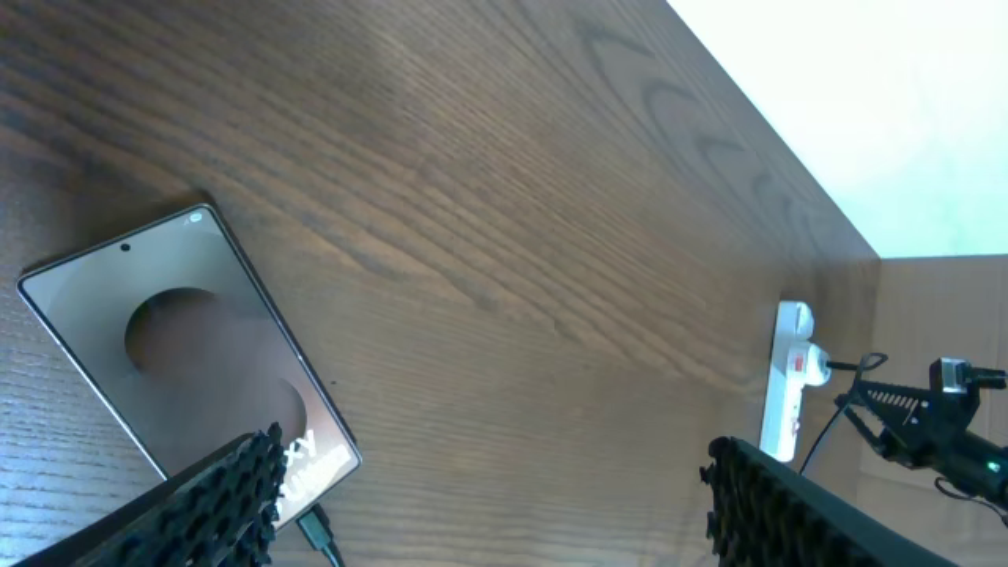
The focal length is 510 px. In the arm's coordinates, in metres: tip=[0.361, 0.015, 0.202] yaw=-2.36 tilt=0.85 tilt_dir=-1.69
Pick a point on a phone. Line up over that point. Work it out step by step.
Phone: pixel (151, 306)
Going straight down, the gripper lands at: (228, 361)
Error right in the image ≈ -0.032 m
Error up in the image ≈ 0.027 m
Image right, in the arm's axes = (cos(yaw), sin(yaw)) = (cos(-2.36), sin(-2.36)) = (-0.710, -0.704)
Image up, in the arm's axes = (-sin(yaw), cos(yaw)) = (0.704, -0.710)
Move = error right × image right + error up × image up = -0.032 × (-0.710, -0.704) + 0.027 × (0.704, -0.710) = (0.042, 0.003) m
New position = tip + move = (0.361, 0.015) + (0.042, 0.003) = (0.403, 0.018) m
Length of the move = √(0.042² + 0.003²) = 0.042 m
Lined up before moving (within 0.02 m)? 0.042 ≥ 0.02, so no
